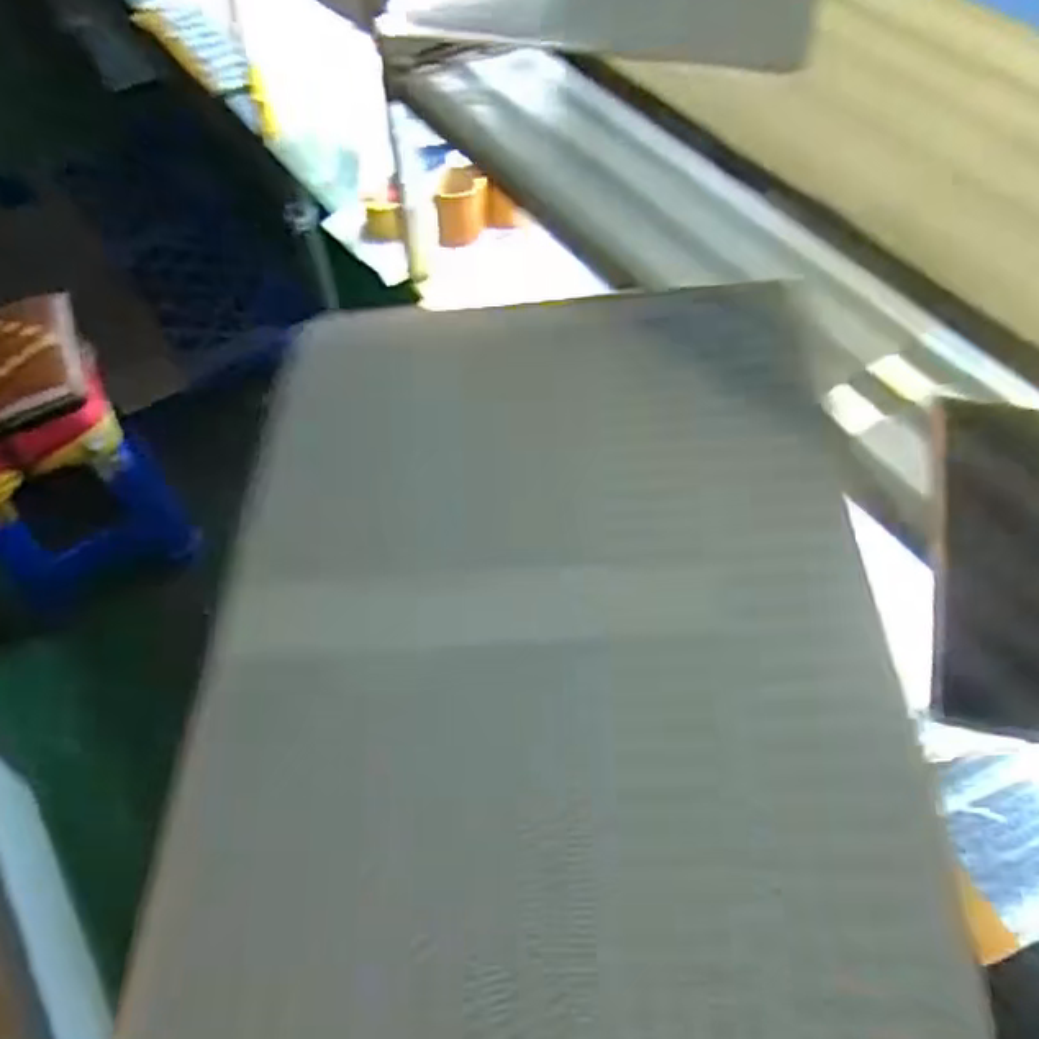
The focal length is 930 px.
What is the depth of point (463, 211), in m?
1.361
